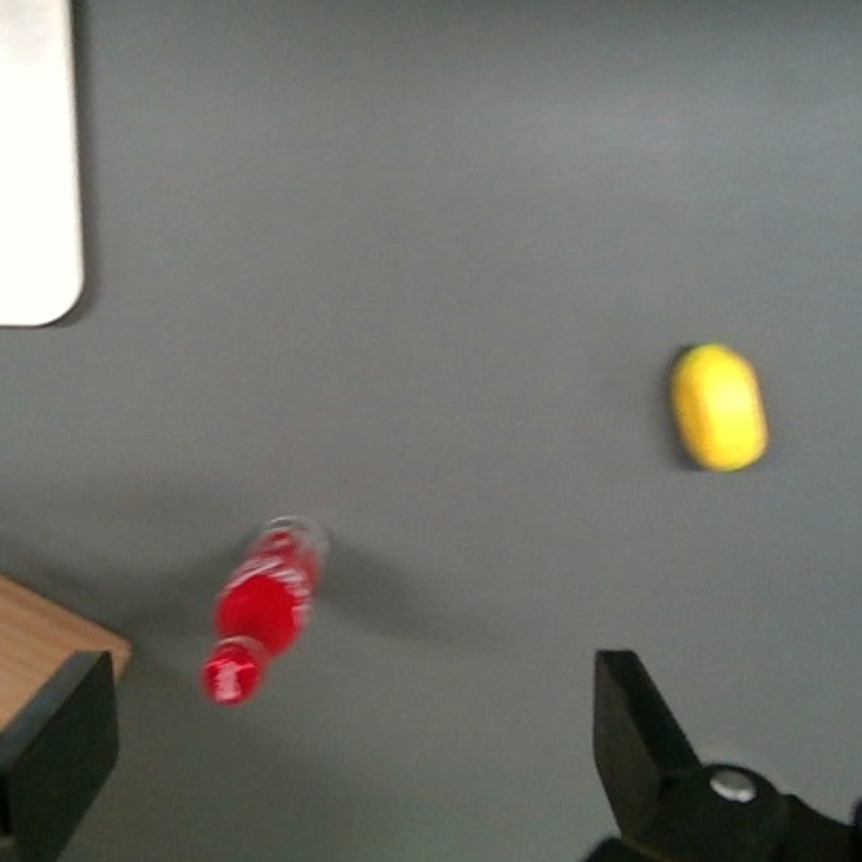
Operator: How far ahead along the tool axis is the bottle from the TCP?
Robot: Roughly 29.4 centimetres.
